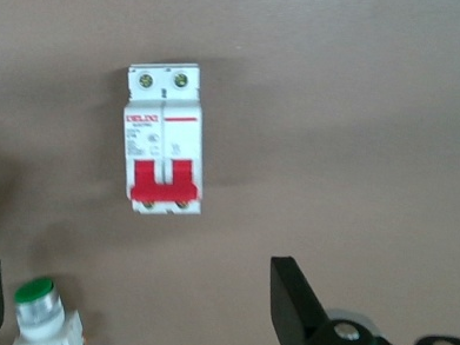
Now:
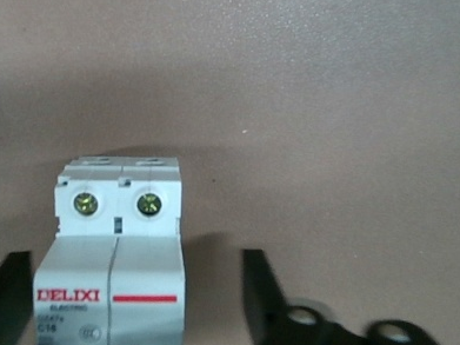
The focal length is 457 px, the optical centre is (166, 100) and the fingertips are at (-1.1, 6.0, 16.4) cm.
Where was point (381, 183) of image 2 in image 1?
[333, 76]
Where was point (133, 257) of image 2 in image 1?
[173, 104]
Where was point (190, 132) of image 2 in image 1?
[204, 48]
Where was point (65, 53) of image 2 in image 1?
[125, 2]
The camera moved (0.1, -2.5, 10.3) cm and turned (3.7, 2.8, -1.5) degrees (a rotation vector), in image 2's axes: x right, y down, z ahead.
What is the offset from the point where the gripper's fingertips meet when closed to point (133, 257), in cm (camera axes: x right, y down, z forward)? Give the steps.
In image 1: (173, 104)
Lens distortion: small
Without the rotation = (173, 104) rotated by (-3.7, -2.8, 1.5) degrees = (150, 133)
Shift in y = 133 - 257 = -124 px
Pixels from centre = 133 - 100 = 33 px
Depth = (focal length * move down - pixels from centre * move ahead) / shift = (457 * (-2.5) - 33 * 10.3) / (-124) = (-1142.5 - 339.9) / (-124) = -1482.4 / (-124) = 12.0 cm
Right of the camera = (x - centre x) * depth / focal length = (133 - 166) * 12.0 / 457 = -0.9 cm
Down from the camera = (y - centre y) * depth / focal length = (257 - 100) * 12.0 / 457 = 4.1 cm
Offset = (right, down, depth) - fingertips = (-0.9, 4.1, 12.0) - (-1.1, 6.0, 16.4) = (0.2, -1.9, -4.4) cm
If I closed now, would that point be between the fingertips? no
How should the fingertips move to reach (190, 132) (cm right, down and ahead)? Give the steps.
In image 1: (204, 48)
Lens distortion: small
Without the rotation = (204, 48) rotated by (-3.7, -2.8, 1.5) degrees = (182, 79)
Shift in y = 79 - 132 = -53 px
Pixels from centre = 79 - 100 = -21 px
Depth = (focal length * move down - pixels from centre * move ahead) / shift = (457 * (-2.5) - (-21) * 10.3) / (-53) = (-1142.5 - (-216.3)) / (-53) = -926.2 / (-53) = 17.5 cm
Right of the camera = (x - centre x) * depth / focal length = (190 - 166) * 17.5 / 457 = 0.9 cm
Down from the camera = (y - centre y) * depth / focal length = (132 - 100) * 17.5 / 457 = 1.2 cm
Offset = (right, down, depth) - fingertips = (0.9, 1.2, 17.5) - (-1.1, 6.0, 16.4) = (2.0, -4.8, 1.1) cm
If I closed now, would that point be between the fingertips? no
